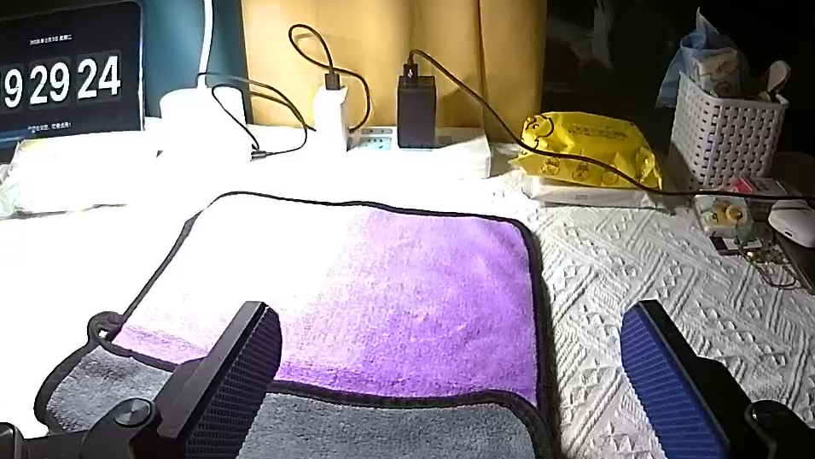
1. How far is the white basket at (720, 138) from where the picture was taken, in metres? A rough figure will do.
0.47
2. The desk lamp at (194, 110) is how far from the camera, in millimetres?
499
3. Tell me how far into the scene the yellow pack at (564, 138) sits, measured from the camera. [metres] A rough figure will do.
0.48
